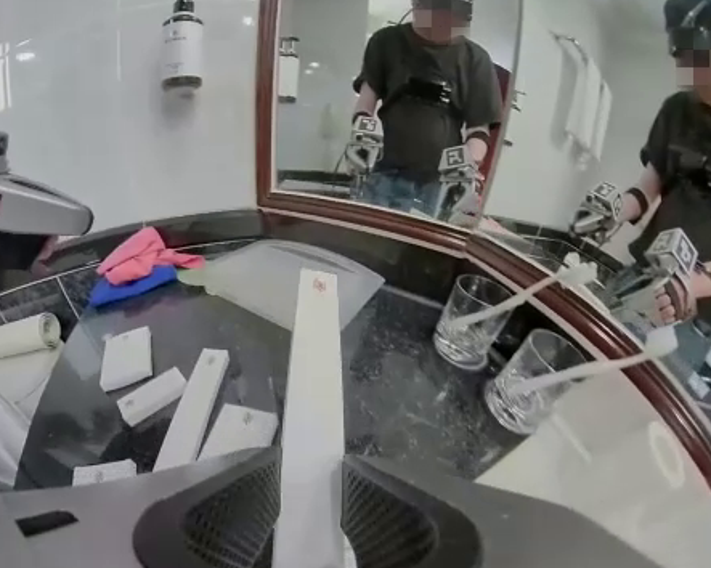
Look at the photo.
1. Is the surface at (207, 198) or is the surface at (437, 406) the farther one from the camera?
The surface at (207, 198).
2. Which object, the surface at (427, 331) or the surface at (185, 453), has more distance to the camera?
The surface at (427, 331).
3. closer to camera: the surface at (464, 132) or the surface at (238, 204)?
The surface at (464, 132).
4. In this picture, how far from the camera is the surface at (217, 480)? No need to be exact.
~5 cm.
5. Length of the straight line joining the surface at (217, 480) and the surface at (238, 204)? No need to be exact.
~49 cm.
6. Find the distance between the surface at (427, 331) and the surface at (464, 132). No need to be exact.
~28 cm.
